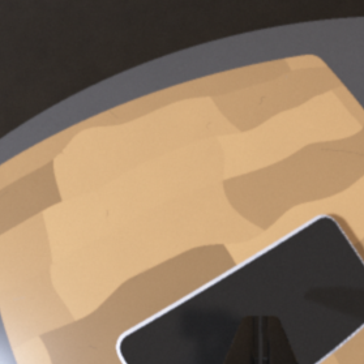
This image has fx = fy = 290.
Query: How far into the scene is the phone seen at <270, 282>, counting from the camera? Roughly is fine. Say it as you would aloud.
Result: fourteen centimetres
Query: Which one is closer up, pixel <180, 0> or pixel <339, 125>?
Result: pixel <339, 125>
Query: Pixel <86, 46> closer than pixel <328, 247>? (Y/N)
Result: N
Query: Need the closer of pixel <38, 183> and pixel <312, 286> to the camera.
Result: pixel <312, 286>
